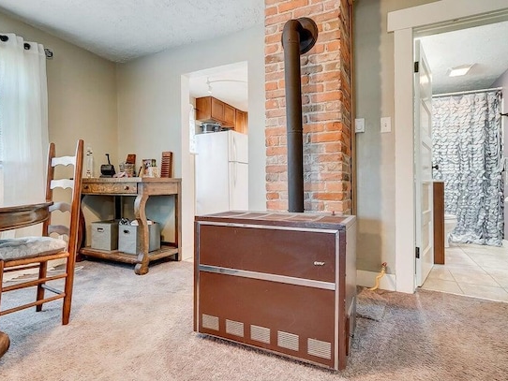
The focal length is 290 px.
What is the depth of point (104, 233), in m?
3.018
